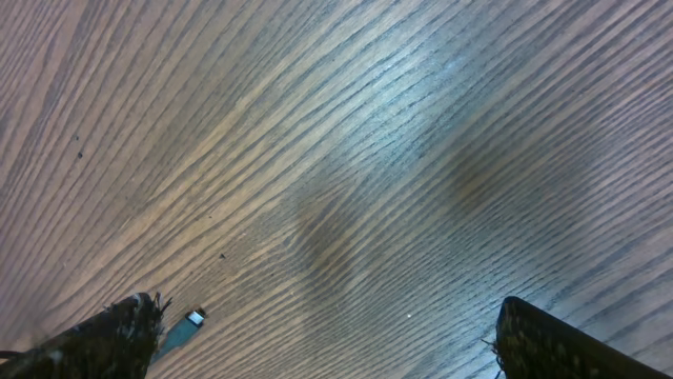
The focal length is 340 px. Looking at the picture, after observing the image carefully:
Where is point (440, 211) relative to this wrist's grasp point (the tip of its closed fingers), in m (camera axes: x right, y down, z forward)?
(0.050, -0.024, 0.065)

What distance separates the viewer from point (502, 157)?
148 mm

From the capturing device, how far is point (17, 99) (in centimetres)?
23.1

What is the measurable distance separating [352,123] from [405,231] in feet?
0.190

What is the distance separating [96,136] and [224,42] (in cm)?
10.9

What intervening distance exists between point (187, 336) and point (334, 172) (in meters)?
0.145

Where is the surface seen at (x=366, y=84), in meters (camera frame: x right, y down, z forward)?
(0.016, -0.049, 0.161)

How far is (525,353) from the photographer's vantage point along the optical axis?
8.3 cm

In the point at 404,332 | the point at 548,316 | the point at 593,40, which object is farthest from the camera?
the point at 404,332

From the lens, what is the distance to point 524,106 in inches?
5.63

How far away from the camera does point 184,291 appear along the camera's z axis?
211 mm

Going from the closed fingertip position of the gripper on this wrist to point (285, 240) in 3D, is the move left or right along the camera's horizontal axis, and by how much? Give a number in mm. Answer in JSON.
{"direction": "left", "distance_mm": 26}

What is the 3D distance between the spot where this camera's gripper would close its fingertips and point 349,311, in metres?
0.091

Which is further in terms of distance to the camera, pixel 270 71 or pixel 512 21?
pixel 270 71

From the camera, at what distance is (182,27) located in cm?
18.5

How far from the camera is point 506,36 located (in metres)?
0.141

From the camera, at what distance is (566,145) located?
0.461 ft

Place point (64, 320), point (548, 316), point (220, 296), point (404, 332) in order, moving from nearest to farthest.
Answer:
1. point (548, 316)
2. point (404, 332)
3. point (220, 296)
4. point (64, 320)

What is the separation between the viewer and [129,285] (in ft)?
0.736

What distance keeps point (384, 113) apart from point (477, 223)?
0.067 metres

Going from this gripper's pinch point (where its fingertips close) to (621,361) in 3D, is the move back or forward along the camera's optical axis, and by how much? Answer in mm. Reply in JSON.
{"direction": "back", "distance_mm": 33}

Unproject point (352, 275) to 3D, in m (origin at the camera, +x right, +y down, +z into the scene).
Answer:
(0.010, 0.045, 0.177)

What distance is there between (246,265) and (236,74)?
0.106 m

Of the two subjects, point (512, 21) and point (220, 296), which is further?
point (220, 296)

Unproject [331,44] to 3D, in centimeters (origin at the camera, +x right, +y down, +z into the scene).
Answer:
(-0.1, -6.8, 16.3)

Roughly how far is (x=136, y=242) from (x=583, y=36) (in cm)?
25.8

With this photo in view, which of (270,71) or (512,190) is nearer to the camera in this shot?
(512,190)
